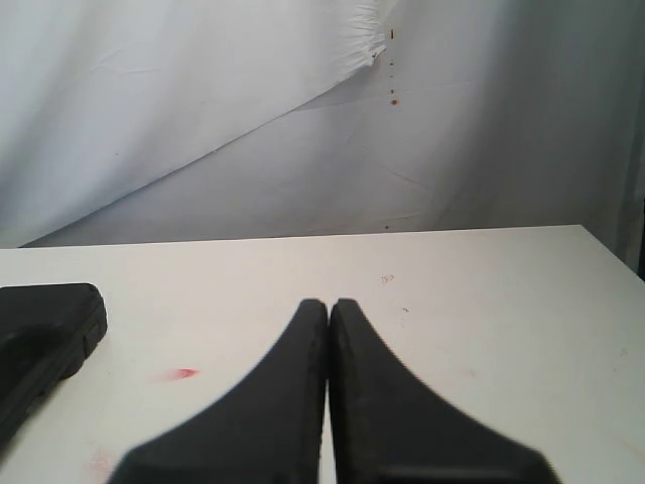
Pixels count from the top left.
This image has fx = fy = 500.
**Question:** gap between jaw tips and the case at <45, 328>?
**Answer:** 41 cm

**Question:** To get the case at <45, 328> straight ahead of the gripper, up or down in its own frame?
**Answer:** down

